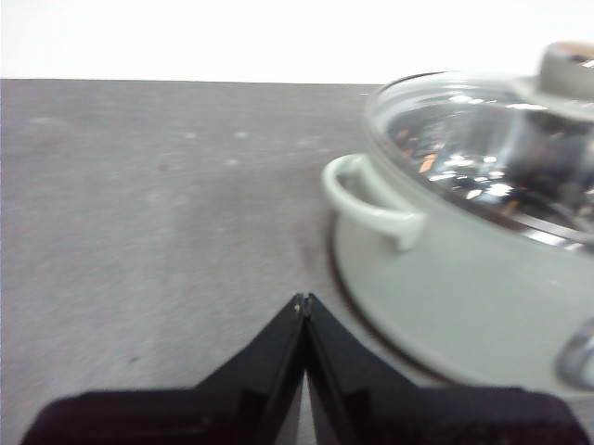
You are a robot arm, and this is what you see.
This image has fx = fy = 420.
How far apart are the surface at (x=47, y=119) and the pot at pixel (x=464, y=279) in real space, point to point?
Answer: 0.548m.
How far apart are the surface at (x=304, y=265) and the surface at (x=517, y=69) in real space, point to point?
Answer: 0.686m.
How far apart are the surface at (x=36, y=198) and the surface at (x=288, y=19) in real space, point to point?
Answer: 0.470m.
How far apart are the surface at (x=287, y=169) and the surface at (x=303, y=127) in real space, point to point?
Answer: 0.119m.
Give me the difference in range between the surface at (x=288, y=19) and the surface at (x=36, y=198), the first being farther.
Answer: 0.272m.
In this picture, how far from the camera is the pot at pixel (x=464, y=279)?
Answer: 0.225m.
